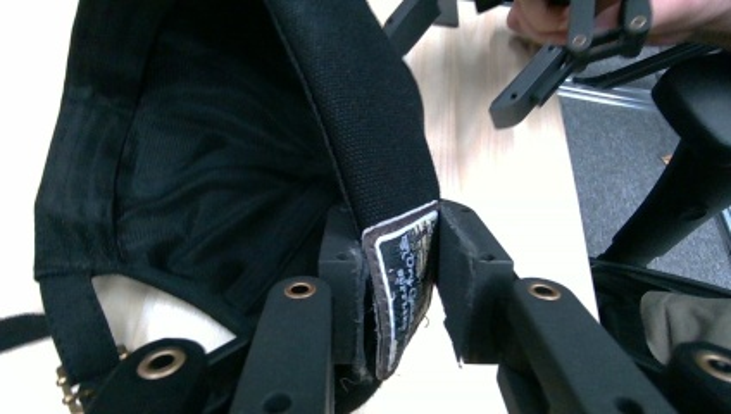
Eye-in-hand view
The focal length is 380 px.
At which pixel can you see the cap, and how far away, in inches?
(214, 145), 8 in

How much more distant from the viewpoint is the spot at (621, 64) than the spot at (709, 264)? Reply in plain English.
Something like 13 in.

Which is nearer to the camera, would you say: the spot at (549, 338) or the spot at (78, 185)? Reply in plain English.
Looks like the spot at (549, 338).

